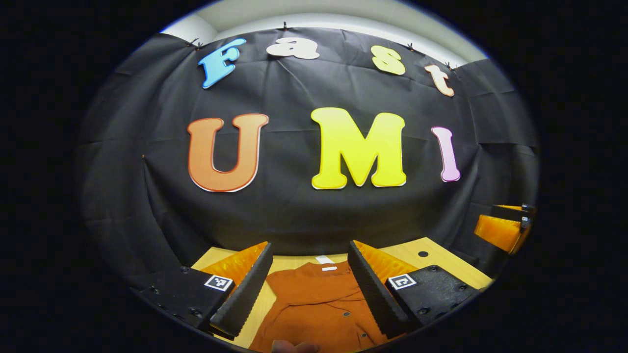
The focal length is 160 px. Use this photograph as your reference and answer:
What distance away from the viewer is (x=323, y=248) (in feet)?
1.777

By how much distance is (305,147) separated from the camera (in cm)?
46.5

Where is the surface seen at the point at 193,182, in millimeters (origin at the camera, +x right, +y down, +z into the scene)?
(-416, 12, 433)

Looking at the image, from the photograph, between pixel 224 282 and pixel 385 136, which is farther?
pixel 385 136

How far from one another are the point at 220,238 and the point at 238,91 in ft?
2.092

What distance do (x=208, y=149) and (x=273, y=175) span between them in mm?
258

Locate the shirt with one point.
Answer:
(319,306)

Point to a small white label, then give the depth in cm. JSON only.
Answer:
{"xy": [324, 260], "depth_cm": 53.2}

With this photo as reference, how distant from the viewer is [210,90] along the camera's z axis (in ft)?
1.411

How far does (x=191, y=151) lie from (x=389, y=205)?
0.738 metres

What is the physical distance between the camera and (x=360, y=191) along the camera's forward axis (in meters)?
0.478

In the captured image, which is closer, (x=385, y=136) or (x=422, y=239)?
(x=385, y=136)

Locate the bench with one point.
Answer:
[441,262]

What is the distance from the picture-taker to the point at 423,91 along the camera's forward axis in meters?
0.492

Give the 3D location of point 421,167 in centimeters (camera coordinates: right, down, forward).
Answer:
(40.1, -4.9, 48.1)

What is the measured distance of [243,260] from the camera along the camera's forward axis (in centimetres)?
9.4

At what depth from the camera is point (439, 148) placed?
1.585 ft

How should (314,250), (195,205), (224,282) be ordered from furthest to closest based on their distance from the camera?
(314,250)
(195,205)
(224,282)

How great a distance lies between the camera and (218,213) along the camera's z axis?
45.8 centimetres

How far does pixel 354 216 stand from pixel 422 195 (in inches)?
11.57
